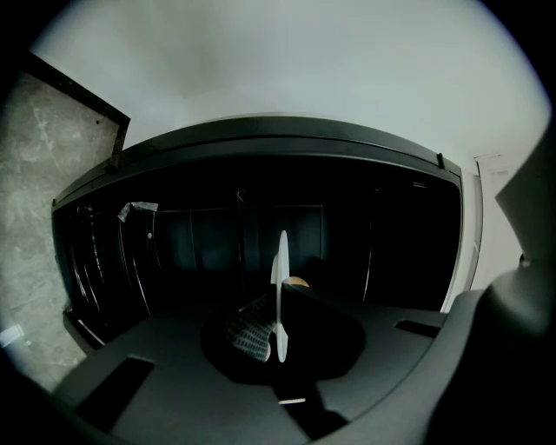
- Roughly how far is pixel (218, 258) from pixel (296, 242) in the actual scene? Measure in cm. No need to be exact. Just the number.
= 26
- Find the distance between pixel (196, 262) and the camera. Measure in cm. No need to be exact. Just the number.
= 40
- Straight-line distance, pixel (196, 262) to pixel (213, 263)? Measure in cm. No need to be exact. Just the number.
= 6
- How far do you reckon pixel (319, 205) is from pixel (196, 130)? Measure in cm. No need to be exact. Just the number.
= 39
